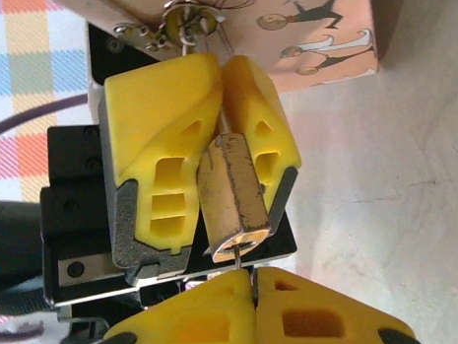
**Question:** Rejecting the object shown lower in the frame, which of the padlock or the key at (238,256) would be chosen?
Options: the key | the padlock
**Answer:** the padlock

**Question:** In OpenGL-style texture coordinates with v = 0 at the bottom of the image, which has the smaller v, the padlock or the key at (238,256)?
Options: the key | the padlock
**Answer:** the key

